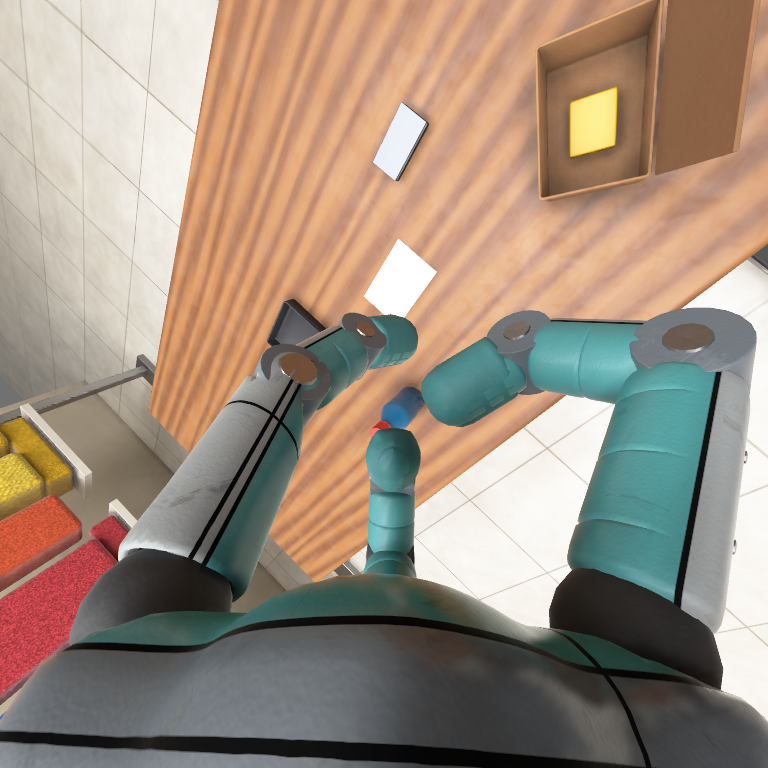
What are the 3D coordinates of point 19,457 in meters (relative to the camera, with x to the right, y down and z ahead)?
(-1.836, 0.370, 1.789)

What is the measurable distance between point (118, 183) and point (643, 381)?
2.837 m

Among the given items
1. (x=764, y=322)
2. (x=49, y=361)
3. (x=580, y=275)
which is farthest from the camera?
(x=49, y=361)

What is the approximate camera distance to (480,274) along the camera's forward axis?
58.1 centimetres

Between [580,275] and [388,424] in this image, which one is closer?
[580,275]

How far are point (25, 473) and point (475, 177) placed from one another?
94.17 inches

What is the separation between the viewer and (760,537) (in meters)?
1.235

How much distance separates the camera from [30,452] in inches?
73.00

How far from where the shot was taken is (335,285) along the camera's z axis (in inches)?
28.43

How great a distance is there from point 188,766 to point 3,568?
2.333m

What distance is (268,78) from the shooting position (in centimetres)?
62.0

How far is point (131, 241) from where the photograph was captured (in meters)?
2.242

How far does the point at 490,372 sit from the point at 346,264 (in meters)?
0.653

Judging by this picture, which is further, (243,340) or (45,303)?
(45,303)

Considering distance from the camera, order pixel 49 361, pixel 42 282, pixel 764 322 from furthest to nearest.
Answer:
1. pixel 49 361
2. pixel 42 282
3. pixel 764 322

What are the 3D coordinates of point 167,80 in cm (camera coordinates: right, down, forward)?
(-100.3, -140.6, 164.6)

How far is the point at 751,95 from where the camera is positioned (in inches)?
14.95

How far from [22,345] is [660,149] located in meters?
5.448

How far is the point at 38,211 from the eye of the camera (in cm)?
262.1

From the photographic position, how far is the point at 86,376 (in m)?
3.370

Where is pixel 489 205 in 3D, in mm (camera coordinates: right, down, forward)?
(159, -270, 536)

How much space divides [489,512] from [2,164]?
4.089 metres

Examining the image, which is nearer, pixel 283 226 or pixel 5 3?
pixel 283 226
